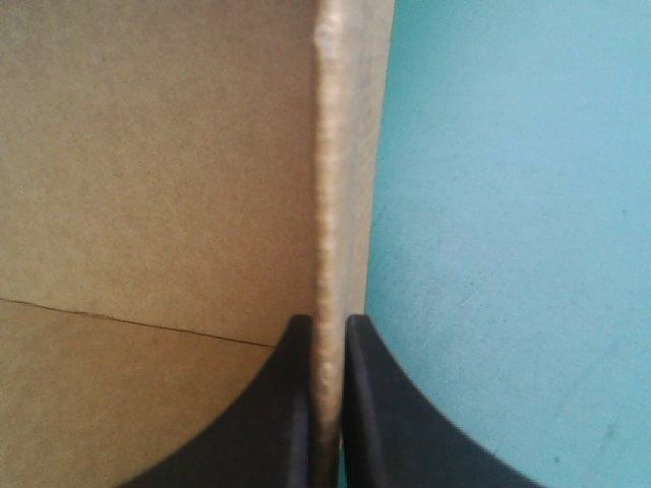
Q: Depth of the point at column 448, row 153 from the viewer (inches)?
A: The depth is 14.6 inches.
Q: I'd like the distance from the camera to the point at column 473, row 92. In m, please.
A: Estimated at 0.380 meters.
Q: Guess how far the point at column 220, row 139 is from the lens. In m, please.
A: Looks like 0.173 meters.
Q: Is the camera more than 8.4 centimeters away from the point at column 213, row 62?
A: Yes
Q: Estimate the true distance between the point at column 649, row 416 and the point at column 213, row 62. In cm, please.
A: Just about 32.9 centimeters.
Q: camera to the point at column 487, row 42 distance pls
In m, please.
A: Somewhere near 0.390 meters.
